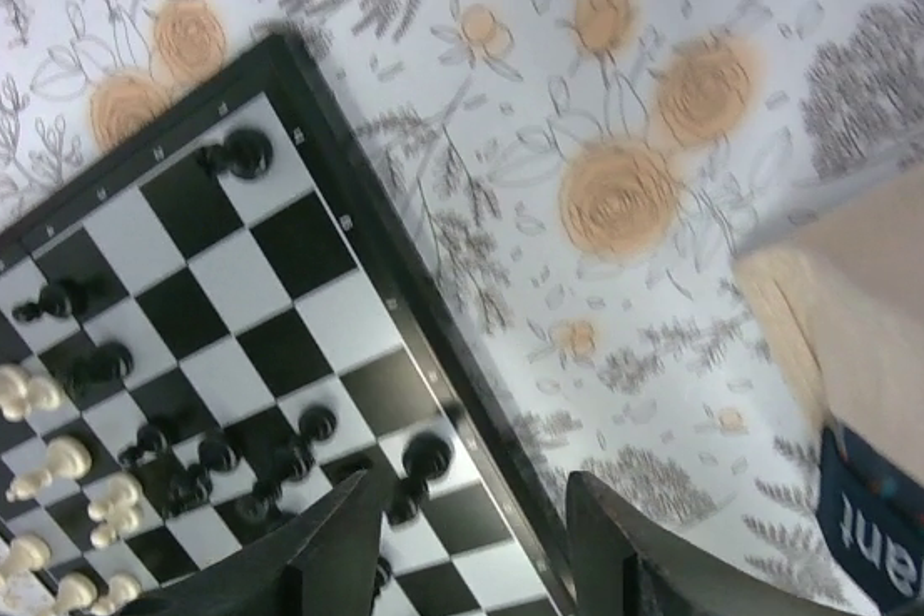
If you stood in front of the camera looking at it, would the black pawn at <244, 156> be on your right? yes
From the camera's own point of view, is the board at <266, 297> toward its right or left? left
